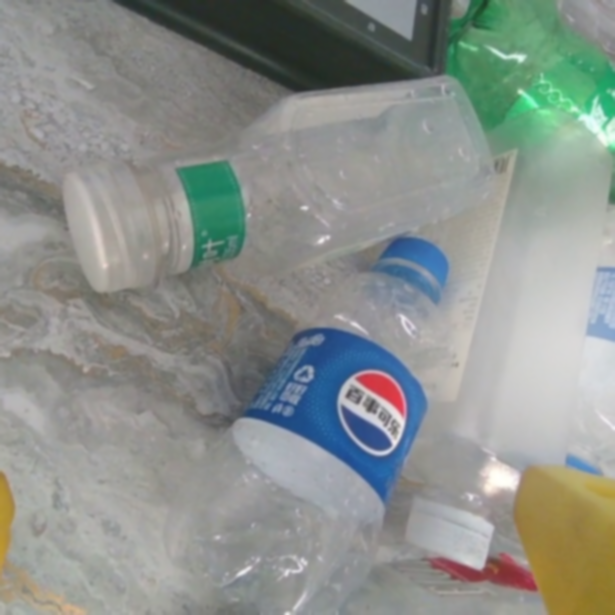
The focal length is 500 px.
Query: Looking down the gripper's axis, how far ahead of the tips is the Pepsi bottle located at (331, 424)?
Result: Something like 5.3 cm.
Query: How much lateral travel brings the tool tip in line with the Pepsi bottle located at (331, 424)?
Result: 2.1 cm to the right, more or less.
